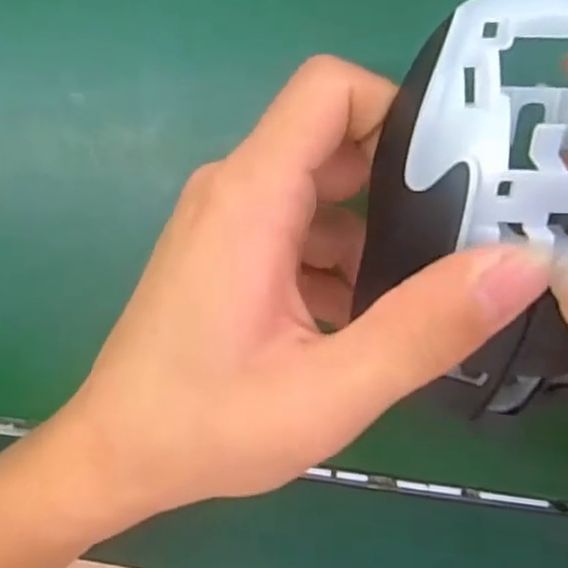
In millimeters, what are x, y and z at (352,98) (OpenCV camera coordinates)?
(17, -47, 156)

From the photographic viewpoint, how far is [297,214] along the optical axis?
0.497 ft

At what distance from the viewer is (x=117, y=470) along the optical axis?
0.161 m

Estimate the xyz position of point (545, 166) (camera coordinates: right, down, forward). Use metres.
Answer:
(0.058, -0.027, 0.147)

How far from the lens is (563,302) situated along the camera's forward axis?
14.5cm

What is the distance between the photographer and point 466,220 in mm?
147

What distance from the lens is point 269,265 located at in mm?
146

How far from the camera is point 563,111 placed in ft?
0.506

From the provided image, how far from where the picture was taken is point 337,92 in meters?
0.153

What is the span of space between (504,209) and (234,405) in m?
0.075

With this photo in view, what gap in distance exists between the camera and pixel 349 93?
0.508 ft

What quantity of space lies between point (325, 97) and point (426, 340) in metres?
0.061

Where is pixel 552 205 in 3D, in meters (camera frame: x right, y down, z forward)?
(0.060, -0.019, 0.149)

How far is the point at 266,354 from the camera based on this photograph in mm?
147
